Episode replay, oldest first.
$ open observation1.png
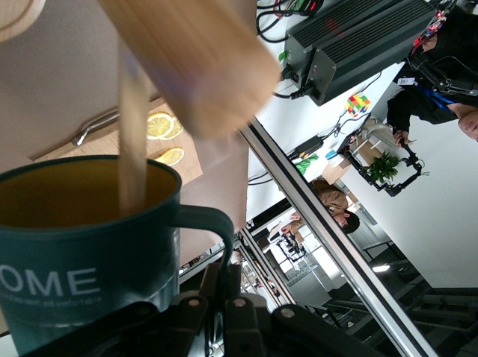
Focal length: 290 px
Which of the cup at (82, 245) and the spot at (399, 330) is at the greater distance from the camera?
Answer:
spot at (399, 330)
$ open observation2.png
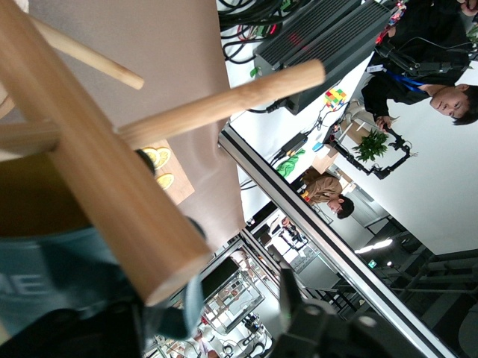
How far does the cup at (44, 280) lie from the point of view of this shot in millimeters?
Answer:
105
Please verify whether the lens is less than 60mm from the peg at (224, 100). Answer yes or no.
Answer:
no
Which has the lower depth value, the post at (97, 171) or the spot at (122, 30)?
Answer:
post at (97, 171)
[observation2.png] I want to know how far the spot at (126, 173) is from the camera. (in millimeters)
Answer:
90
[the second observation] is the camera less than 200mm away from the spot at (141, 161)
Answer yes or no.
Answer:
yes
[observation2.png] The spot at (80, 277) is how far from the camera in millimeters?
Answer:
109
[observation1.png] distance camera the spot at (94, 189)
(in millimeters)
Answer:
154
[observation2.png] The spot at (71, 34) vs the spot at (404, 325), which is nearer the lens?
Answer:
spot at (71, 34)
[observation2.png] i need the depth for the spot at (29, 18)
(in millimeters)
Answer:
120
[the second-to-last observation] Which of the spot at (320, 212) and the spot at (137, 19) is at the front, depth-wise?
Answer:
spot at (137, 19)
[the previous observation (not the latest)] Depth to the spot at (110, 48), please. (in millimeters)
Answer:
357
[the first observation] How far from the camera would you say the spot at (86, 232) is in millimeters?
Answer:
93
